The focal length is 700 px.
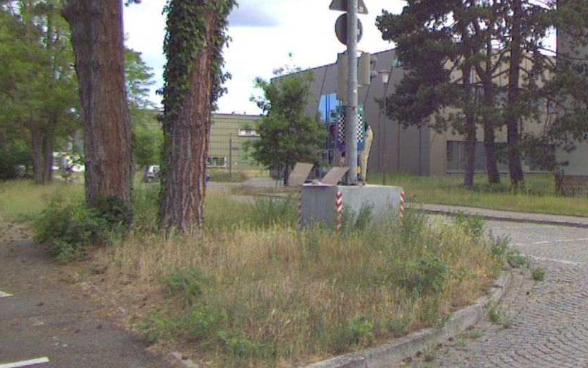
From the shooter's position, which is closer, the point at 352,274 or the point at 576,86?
the point at 352,274

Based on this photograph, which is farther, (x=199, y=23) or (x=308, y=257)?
(x=199, y=23)

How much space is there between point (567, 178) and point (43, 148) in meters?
29.1

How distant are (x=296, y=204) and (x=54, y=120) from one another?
3544 cm

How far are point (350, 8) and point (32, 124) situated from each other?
31.5 meters

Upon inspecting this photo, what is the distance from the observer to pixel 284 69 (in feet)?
138

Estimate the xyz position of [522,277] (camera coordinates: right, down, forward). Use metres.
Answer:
(3.04, 1.20, 9.01)

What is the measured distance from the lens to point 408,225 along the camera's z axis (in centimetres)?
1021

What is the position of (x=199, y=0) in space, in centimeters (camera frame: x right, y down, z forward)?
(-138, -263, 1055)

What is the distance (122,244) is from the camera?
9752 millimetres

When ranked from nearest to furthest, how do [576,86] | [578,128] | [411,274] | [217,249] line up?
[411,274] < [217,249] < [576,86] < [578,128]

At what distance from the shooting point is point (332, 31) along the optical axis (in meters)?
12.8

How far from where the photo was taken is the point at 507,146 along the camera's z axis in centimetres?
3054

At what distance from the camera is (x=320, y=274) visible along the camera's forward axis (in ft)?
25.4

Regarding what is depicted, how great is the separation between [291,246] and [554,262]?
4028 millimetres

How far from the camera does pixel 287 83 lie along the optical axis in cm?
4045

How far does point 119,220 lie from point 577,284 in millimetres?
6880

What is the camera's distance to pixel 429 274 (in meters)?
7.29

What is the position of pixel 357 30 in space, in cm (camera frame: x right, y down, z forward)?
(121, -277, 1294)

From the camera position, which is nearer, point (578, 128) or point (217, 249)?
point (217, 249)

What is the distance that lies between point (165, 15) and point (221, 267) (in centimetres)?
417

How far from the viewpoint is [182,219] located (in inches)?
423

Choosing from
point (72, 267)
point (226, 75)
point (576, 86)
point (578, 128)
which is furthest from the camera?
point (578, 128)
